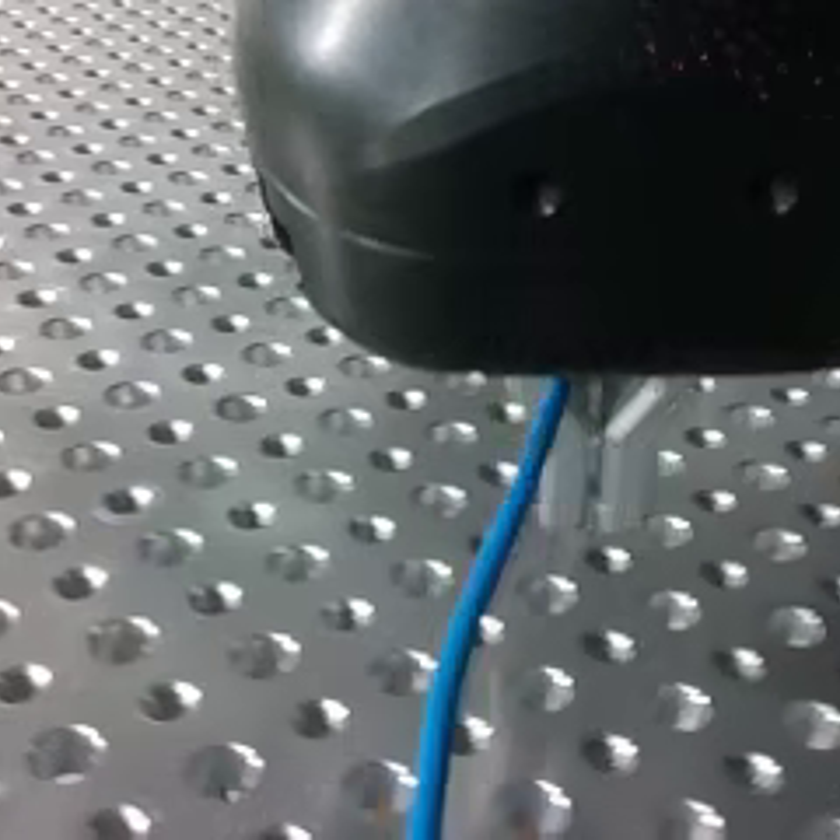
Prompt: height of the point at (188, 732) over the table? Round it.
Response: ~0 in

